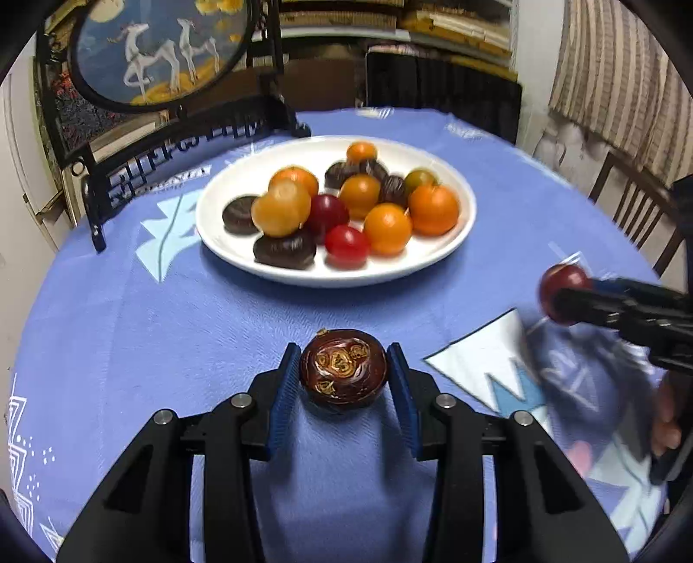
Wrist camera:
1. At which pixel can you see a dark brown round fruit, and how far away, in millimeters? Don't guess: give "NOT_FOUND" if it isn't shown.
(343, 367), 109mm
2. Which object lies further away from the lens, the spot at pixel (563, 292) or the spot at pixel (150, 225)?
The spot at pixel (150, 225) is further.
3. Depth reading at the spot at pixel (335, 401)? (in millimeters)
Its depth is about 103mm.
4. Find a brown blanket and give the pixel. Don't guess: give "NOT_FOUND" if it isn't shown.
NOT_FOUND
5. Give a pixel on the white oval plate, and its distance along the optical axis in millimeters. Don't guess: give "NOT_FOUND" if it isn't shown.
(225, 208), 207mm
